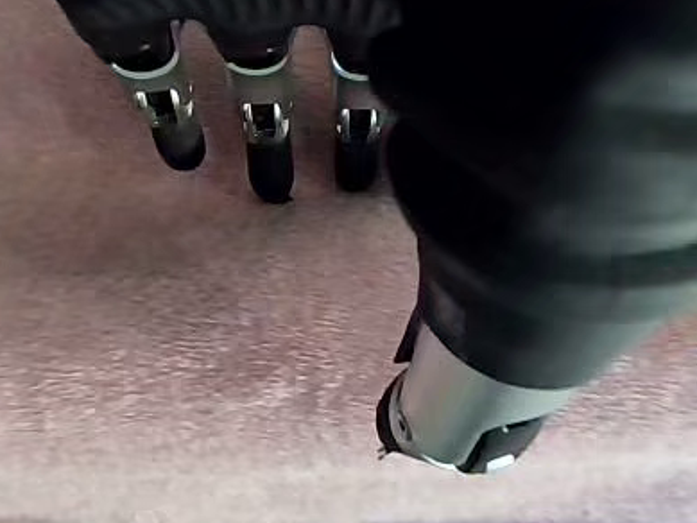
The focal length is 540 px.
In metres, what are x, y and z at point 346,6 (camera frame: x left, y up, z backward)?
(0.000, 0.034, -0.072)

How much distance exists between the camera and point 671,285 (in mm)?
66

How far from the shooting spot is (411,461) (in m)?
0.17

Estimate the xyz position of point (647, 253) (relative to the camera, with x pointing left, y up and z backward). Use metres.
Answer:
(-0.034, 0.001, -0.063)

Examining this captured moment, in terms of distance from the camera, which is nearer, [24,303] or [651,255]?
[651,255]

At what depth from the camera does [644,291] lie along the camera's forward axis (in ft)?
0.22

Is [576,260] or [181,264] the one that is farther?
[181,264]

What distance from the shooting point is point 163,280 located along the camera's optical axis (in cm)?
17.4

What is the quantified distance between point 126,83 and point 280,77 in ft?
0.14

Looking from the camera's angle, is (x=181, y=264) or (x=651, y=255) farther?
(x=181, y=264)

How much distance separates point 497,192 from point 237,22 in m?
0.05

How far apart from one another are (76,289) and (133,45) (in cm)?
9.6

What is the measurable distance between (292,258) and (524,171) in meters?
0.12

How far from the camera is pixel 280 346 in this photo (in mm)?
175

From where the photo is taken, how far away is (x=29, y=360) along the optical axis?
6.78 inches

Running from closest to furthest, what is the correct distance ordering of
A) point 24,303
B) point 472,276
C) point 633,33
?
1. point 633,33
2. point 472,276
3. point 24,303

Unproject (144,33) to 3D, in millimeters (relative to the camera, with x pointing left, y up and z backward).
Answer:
(37, 42, -98)

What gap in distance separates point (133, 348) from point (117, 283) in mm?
21

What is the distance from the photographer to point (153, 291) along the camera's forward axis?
0.570 ft

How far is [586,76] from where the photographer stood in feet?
0.17

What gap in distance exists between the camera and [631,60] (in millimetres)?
50

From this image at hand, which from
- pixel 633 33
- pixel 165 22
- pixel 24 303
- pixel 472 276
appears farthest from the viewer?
pixel 24 303
